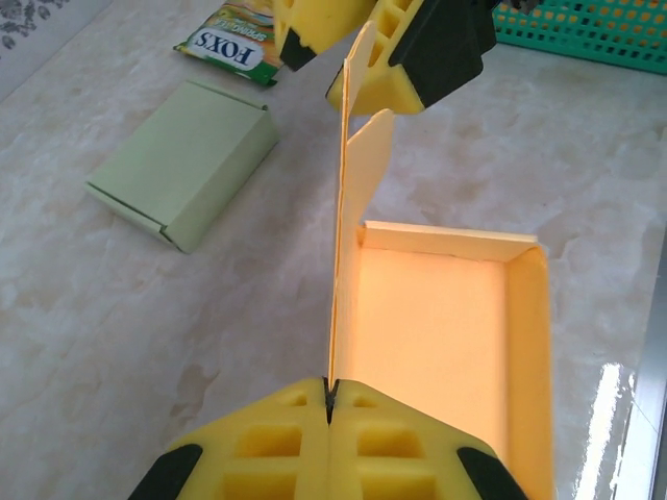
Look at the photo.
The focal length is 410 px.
Tell which is farther away: the spot at (262, 266) or the spot at (442, 256).
Answer: The spot at (262, 266)
Estimate the distance between the camera and the spot at (236, 135). Answer in cm.
Answer: Approximately 36.6 cm
Less than 60 cm between the lens and the spot at (144, 323)? Yes or no?
Answer: Yes
